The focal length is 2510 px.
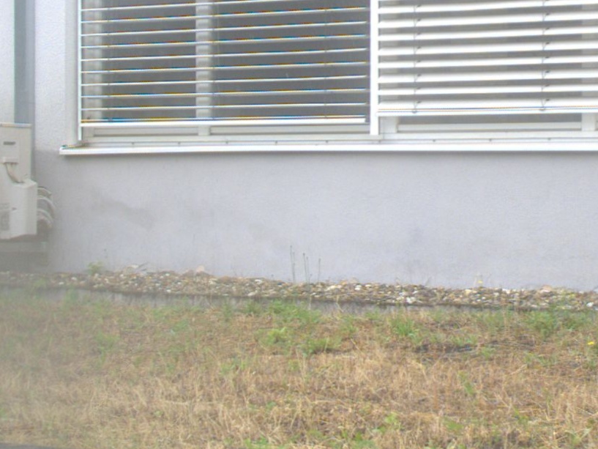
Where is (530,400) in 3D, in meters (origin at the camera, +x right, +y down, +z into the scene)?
(0.76, 0.57, 8.23)

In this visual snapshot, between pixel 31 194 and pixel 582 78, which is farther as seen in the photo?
pixel 31 194

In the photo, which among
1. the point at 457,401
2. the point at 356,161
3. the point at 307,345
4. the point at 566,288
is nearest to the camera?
the point at 457,401

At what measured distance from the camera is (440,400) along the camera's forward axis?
7989mm

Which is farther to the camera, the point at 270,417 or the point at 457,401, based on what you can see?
the point at 457,401

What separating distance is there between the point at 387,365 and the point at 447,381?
55cm

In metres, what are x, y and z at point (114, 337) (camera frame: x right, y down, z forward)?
(-0.79, 0.48, 10.80)

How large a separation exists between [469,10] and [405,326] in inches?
88.1

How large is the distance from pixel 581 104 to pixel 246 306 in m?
1.87

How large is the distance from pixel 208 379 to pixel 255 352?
947mm

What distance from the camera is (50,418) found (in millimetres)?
7261

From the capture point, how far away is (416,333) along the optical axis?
10.2 metres

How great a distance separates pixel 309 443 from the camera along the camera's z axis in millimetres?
7133

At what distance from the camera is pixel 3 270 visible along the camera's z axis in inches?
568

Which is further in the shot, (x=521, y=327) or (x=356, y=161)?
(x=356, y=161)

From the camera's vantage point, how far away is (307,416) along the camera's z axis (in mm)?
7371

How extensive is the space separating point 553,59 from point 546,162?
1.62ft

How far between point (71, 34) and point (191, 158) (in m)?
1.17

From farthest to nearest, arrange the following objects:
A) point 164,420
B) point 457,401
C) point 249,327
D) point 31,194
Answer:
point 31,194
point 249,327
point 457,401
point 164,420

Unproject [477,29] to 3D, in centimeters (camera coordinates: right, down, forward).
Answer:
(88, -95, 1232)

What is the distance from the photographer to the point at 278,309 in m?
11.8

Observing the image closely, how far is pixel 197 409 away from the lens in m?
7.88

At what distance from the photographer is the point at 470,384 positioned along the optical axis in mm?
8652
